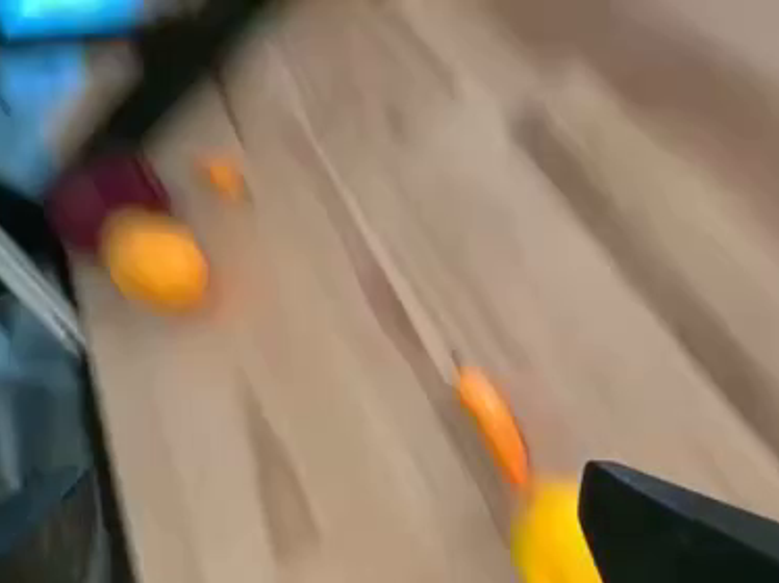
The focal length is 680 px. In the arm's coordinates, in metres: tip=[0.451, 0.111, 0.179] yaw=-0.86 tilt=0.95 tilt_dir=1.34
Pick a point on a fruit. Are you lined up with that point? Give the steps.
Fruit: pixel (569, 573)
Where the gripper would land if lowered straight down: (648, 568)
Gap right in the image: about -0.013 m
Gap up in the image: about -0.003 m
Image right, in the arm's axes = (cos(yaw), sin(yaw)) = (cos(-0.86), sin(-0.86)) = (0.652, -0.758)
Image up, in the arm's axes = (-sin(yaw), cos(yaw)) = (0.758, 0.652)
Move = gap right * image right + gap up * image up = -0.013 * (0.652, -0.758) + (-0.003) * (0.758, 0.652) = (-0.011, 0.008) m
Goal = tip + move = (0.451, 0.111) + (-0.011, 0.008) = (0.440, 0.119) m
Length of the move = sqrt((-0.011)^2 + 0.008^2) = 0.014 m
Lined up (within 0.02 m)? 0.014 < 0.02, so yes
